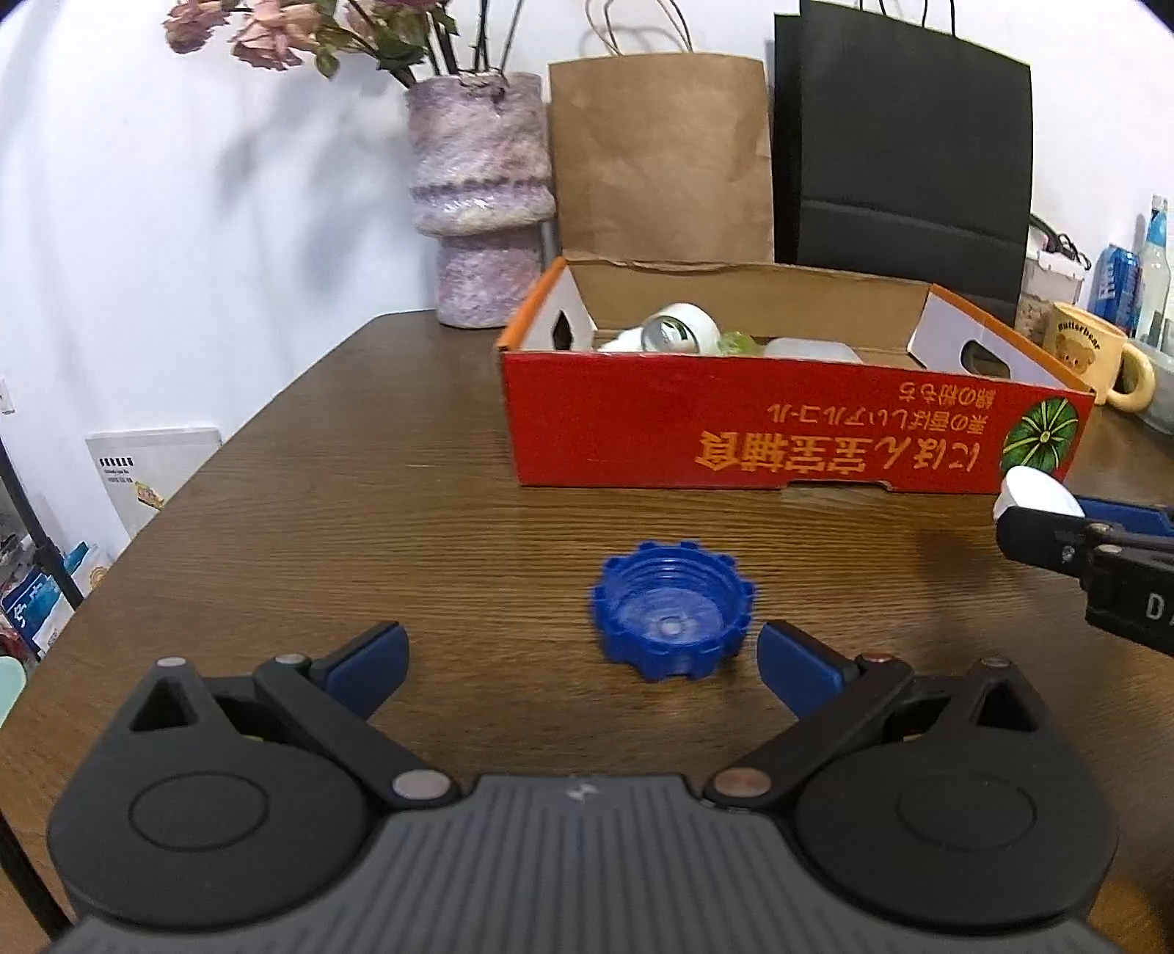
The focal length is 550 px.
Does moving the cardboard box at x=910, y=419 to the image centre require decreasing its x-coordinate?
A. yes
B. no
A
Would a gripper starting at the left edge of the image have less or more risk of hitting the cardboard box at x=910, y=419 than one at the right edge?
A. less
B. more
A
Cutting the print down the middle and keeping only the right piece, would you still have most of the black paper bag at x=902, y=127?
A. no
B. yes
B
